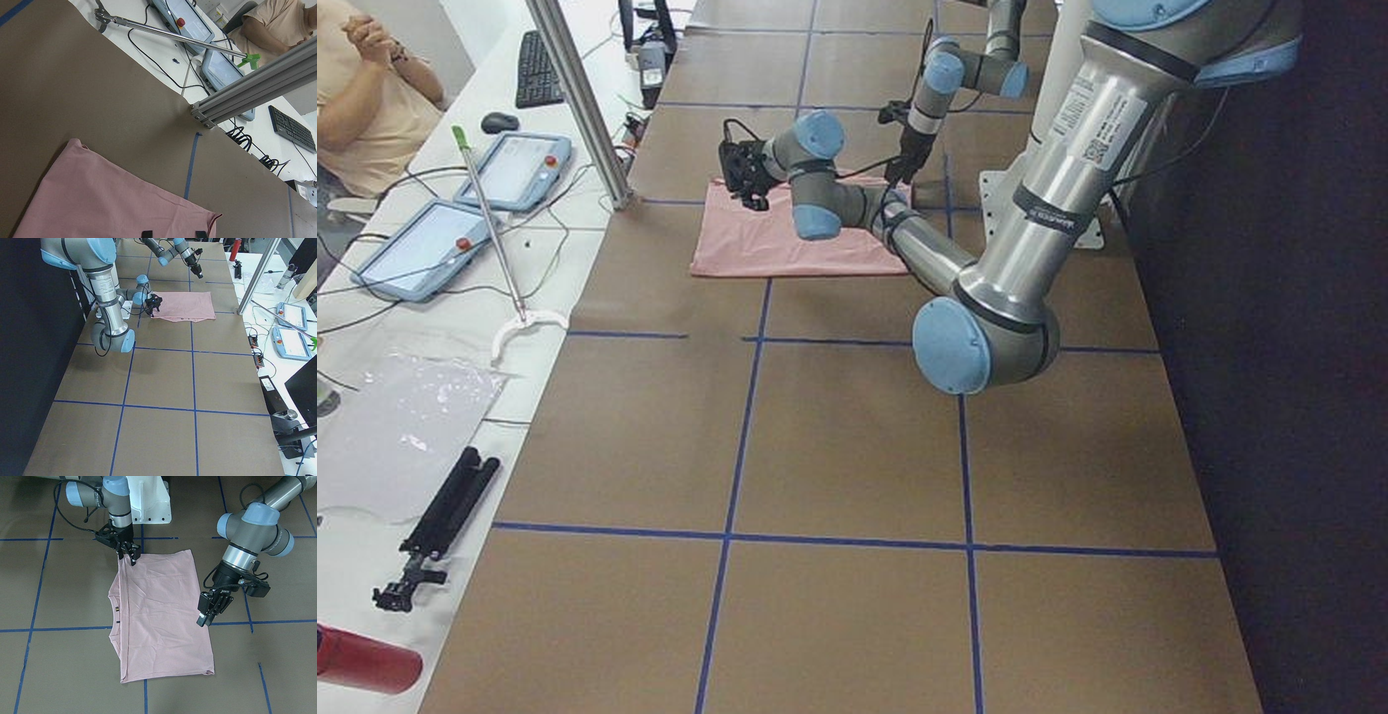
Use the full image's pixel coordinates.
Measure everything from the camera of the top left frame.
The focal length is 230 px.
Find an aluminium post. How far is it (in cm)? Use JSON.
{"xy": [248, 89], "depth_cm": 43.5}
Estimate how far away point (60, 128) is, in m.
0.325
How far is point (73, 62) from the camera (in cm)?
38.1
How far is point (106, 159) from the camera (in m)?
0.350
